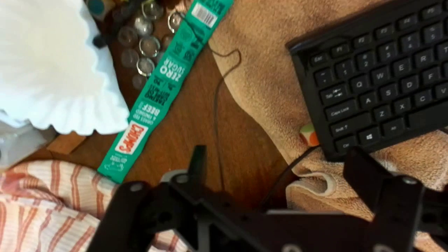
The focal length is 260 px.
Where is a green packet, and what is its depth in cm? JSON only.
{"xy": [207, 11], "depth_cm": 23.3}
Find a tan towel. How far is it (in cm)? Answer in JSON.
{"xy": [261, 23], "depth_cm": 24.7}
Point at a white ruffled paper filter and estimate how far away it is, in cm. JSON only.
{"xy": [60, 91], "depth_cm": 26.6}
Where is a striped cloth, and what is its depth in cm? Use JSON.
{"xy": [56, 194], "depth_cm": 33.3}
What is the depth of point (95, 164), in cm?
32.6
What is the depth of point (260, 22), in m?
0.247
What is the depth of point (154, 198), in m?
0.109
